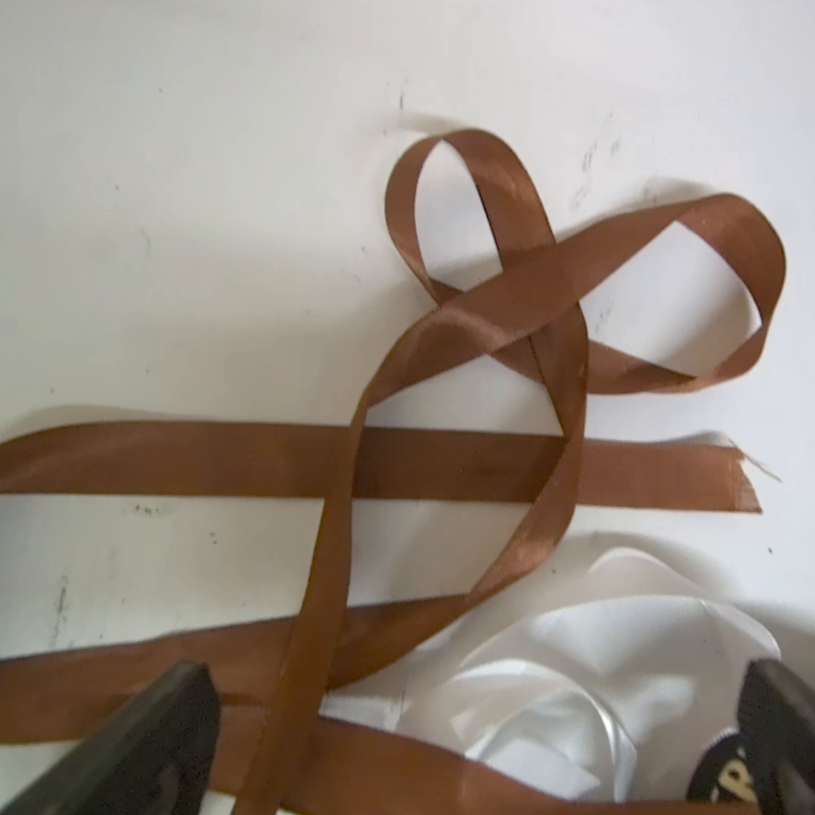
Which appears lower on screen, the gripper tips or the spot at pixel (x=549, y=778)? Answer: The spot at pixel (x=549, y=778).
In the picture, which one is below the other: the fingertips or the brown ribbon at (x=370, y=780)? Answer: The brown ribbon at (x=370, y=780).
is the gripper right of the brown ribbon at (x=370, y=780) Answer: Yes.
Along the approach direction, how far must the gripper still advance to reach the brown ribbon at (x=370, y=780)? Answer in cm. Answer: 2.2
